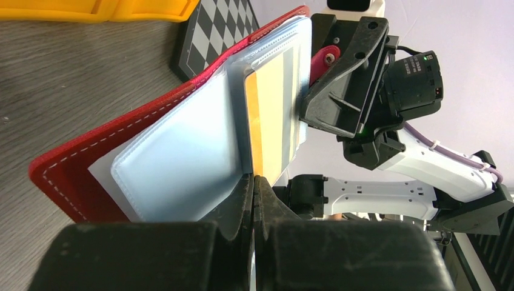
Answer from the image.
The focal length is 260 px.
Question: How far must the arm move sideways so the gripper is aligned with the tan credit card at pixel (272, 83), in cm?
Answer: 1.1 cm right

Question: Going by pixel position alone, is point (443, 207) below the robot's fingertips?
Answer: Yes

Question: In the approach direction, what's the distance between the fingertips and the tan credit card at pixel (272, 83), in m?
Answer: About 0.028 m

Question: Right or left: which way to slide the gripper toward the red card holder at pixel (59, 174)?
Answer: Left

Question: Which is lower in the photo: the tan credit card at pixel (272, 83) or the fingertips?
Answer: The fingertips

